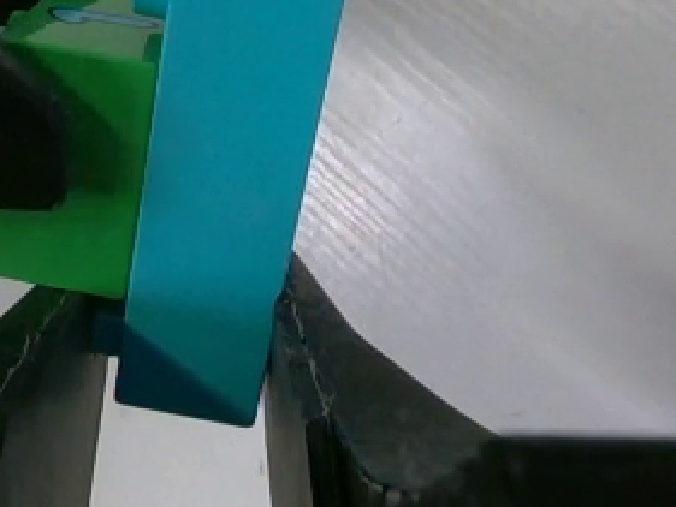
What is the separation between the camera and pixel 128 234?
0.112m

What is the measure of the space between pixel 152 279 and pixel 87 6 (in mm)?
38

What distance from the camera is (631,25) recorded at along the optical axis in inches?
9.99

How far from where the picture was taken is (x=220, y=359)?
4.75 inches

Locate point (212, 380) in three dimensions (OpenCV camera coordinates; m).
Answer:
(-0.016, 0.016, 0.122)

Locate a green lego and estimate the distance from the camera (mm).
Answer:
(109, 130), 106 mm

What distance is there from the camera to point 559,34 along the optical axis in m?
0.259

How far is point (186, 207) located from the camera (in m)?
0.111

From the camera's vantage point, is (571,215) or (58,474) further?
(571,215)

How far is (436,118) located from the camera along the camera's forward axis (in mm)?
272

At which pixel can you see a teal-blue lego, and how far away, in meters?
(236, 162), 0.109 meters

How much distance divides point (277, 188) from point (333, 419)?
0.116 feet

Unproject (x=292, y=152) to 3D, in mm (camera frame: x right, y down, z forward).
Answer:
(-5, -12, 108)

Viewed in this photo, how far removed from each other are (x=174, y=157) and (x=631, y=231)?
18.2 centimetres

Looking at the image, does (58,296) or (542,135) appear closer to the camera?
(58,296)

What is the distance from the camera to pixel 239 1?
0.100 m

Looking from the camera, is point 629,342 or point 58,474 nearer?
point 58,474

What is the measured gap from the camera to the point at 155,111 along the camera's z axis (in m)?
0.105

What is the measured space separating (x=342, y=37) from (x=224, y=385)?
17.4cm
